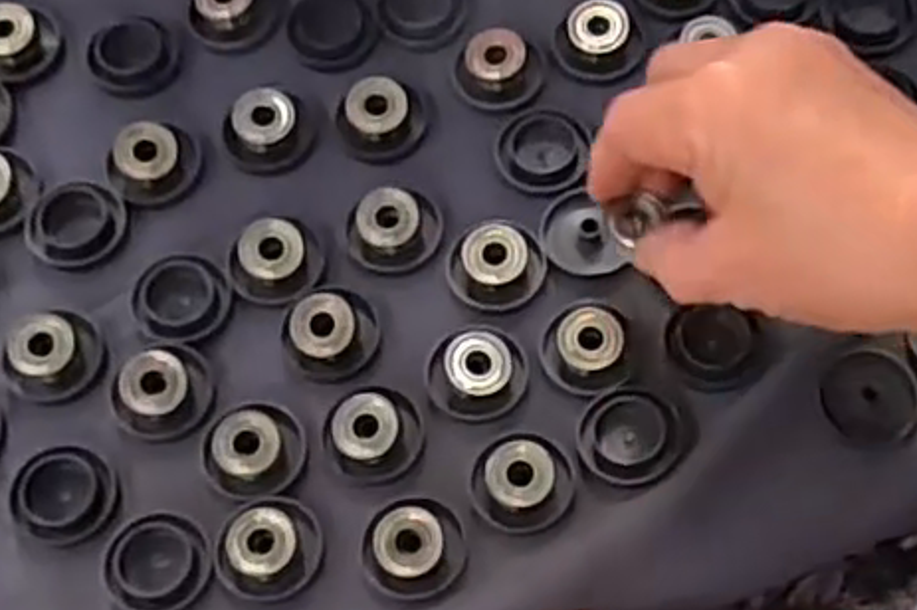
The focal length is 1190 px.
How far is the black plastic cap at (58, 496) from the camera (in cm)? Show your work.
Opposite edges: (9, 497), (118, 497)
Real size ≈ 3.5 cm
Size in the image = 118 - 9 = 109 px
Distance from the camera = focal length · real size / size in the image = 1190 · 3.5 / 109 = 38.2 cm
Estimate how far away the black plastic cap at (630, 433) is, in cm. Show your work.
Opposite edges: (579, 439), (681, 439)
Real size ≈ 3.3 cm
Size in the image = 681 - 579 = 102 px
Distance from the camera = focal length · real size / size in the image = 1190 · 3.3 / 102 = 38.5 cm
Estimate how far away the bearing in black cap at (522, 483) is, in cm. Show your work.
Opposite edges: (471, 483), (572, 483)
Real size ≈ 3.2 cm
Size in the image = 572 - 471 = 101 px
Distance from the camera = focal length · real size / size in the image = 1190 · 3.2 / 101 = 37.7 cm
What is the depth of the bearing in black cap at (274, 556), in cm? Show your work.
Opposite edges: (216, 550), (320, 550)
Real size ≈ 3.3 cm
Size in the image = 320 - 216 = 104 px
Distance from the camera = focal length · real size / size in the image = 1190 · 3.3 / 104 = 37.8 cm
